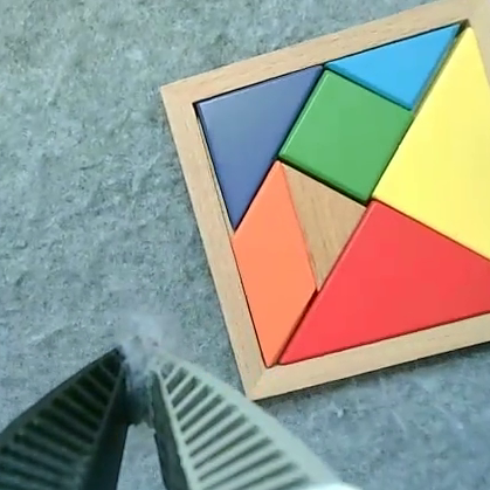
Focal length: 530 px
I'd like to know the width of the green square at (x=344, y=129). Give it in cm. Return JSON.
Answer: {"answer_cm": 3.5}
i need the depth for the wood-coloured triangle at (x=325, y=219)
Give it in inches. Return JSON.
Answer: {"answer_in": 7.4}
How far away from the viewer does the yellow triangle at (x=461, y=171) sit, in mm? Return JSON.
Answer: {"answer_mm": 183}
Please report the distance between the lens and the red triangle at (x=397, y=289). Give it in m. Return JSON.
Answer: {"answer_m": 0.185}
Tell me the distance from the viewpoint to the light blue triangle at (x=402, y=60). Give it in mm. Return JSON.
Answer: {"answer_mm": 185}
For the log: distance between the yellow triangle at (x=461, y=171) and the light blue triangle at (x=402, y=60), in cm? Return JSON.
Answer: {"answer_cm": 4.4}
